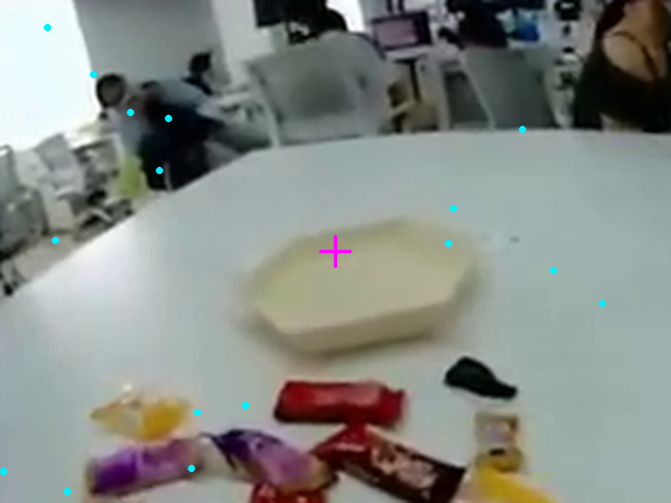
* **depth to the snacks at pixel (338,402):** 330 millimetres
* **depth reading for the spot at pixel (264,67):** 2022 millimetres
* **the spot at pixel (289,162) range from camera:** 1127 millimetres
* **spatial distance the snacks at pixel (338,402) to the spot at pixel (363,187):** 530 millimetres
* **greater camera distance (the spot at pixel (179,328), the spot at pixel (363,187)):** The spot at pixel (363,187)
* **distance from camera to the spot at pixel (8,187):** 2594 millimetres
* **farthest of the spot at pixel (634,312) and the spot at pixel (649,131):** The spot at pixel (649,131)
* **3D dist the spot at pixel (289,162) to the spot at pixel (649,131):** 746 millimetres
